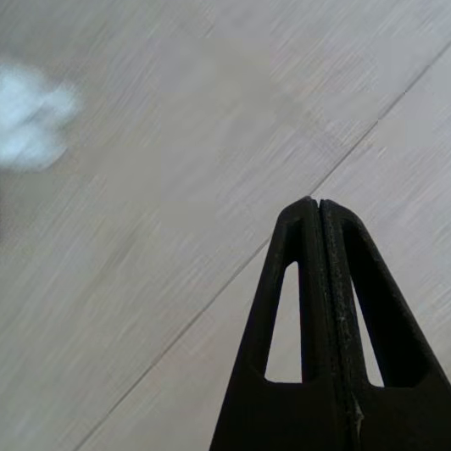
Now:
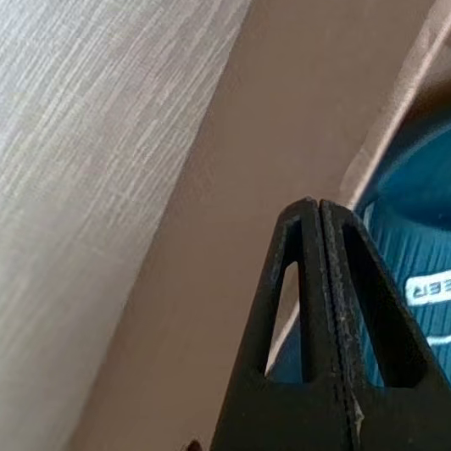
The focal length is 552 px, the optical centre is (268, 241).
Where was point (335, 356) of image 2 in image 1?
on the gripper
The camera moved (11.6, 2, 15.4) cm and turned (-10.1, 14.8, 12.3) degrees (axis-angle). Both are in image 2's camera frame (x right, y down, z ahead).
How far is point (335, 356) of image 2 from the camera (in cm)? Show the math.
In image 1: it moves with the camera, so can't triangulate
Depth by eye ≈ 8.6 cm
